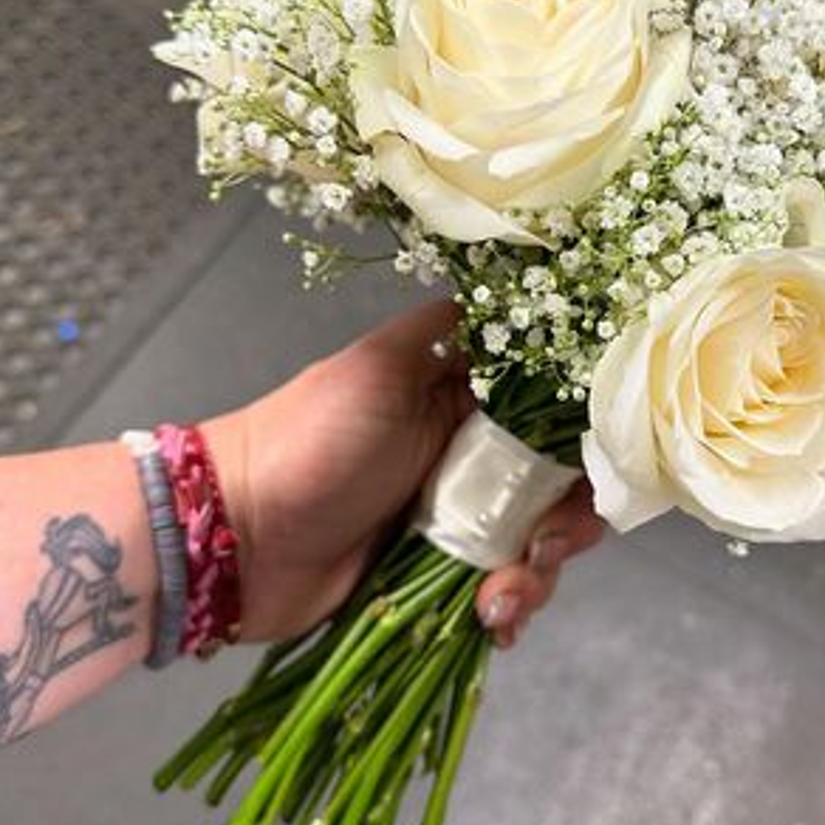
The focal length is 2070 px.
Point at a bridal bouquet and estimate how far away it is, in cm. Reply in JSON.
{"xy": [659, 250], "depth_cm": 43.9}
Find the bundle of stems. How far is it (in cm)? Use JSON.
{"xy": [354, 724], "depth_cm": 56.2}
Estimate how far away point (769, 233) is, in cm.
43.0
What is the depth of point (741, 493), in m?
0.433
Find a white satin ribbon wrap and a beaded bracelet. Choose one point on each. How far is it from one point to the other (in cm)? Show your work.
White satin ribbon wrap: at (490, 495), depth ≈ 54.5 cm
Beaded bracelet: at (202, 543), depth ≈ 57.6 cm
Difference across the image ≈ 8.3 cm
Depth difference = 57.6 − 54.5 = 3.1 cm
Distance = √(difference across the image² + depth difference²) = √(8.3² + 3.1²) = 8.9 cm
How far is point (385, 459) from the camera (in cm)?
57.9
